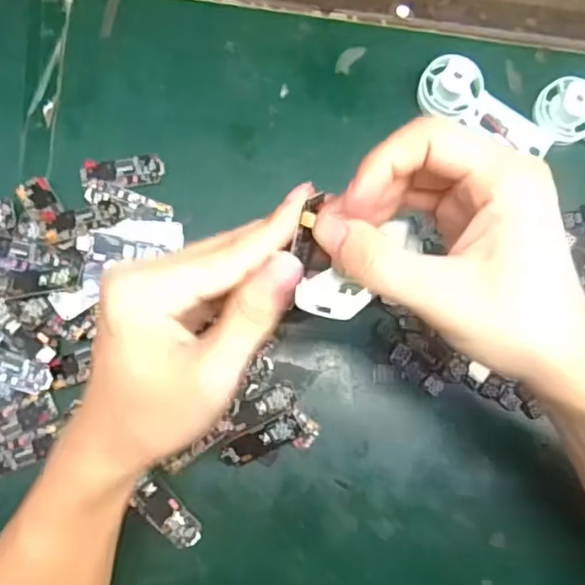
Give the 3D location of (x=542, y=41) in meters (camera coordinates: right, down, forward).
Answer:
(0.168, -0.167, 0.405)

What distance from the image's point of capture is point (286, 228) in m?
0.25

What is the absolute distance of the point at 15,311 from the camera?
0.36 metres

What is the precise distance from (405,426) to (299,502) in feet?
0.27

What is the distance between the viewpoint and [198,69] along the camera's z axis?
401 millimetres

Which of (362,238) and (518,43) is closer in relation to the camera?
(362,238)

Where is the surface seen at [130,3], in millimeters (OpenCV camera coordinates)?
(-103, -183, 405)

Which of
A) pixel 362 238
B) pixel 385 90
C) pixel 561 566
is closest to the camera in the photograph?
pixel 362 238

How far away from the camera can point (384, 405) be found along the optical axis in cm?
37.5

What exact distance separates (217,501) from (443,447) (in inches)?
5.74

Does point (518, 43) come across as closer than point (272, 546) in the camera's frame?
No

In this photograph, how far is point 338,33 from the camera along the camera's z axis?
16.08 inches

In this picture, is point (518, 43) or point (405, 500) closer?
point (405, 500)

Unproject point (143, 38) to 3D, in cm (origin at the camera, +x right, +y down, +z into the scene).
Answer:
(-9.4, -16.1, 40.2)

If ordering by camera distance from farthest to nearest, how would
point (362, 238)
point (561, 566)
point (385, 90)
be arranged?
point (385, 90), point (561, 566), point (362, 238)

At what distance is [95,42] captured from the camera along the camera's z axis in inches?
15.79

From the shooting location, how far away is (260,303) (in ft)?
0.81

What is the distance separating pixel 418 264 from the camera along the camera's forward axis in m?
0.23

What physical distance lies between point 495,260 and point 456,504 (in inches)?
8.18

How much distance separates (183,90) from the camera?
0.40m

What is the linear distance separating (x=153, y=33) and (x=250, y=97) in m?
0.07

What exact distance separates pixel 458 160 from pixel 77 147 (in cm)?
26.2

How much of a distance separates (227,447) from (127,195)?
168mm
